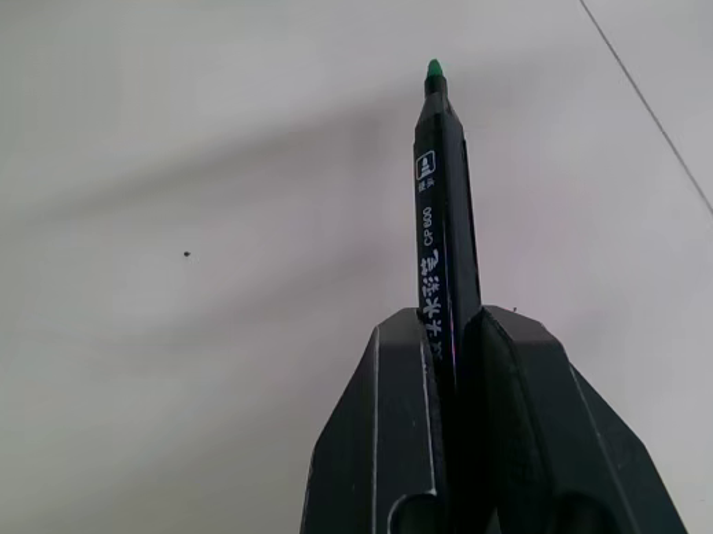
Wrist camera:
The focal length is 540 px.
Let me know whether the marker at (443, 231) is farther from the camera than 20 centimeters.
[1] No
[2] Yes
1

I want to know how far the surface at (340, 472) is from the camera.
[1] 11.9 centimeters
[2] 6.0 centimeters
2

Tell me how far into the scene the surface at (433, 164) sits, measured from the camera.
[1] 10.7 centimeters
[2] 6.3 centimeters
1

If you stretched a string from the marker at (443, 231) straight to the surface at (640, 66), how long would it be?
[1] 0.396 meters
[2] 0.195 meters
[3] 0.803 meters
2

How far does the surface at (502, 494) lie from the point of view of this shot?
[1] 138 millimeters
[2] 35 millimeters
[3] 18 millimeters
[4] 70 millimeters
4

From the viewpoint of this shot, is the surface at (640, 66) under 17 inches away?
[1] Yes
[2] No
1

